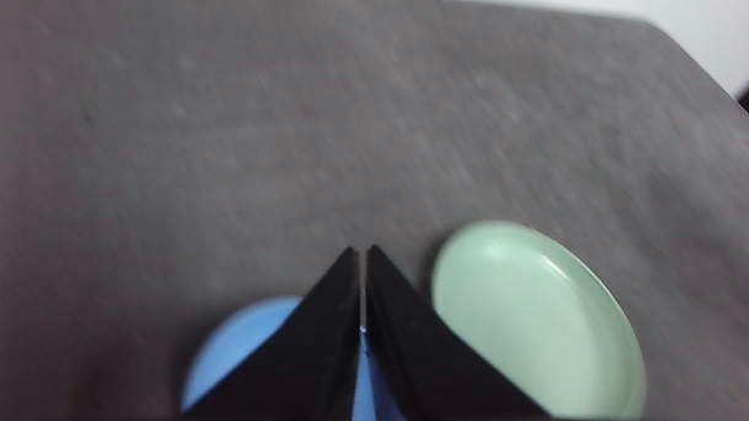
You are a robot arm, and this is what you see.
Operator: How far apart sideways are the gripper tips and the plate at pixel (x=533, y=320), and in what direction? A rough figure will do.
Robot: right: 153 millimetres
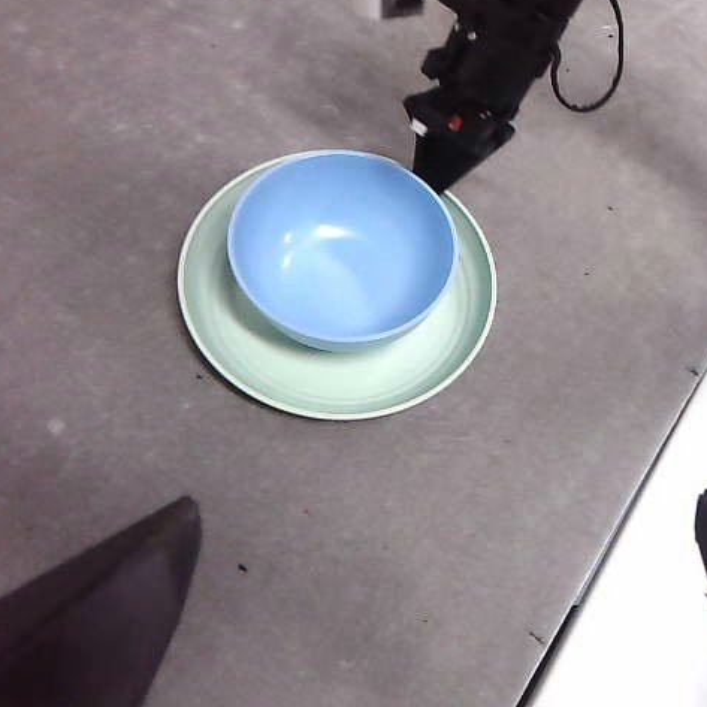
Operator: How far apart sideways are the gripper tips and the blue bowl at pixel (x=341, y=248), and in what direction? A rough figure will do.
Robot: left: 79 millimetres
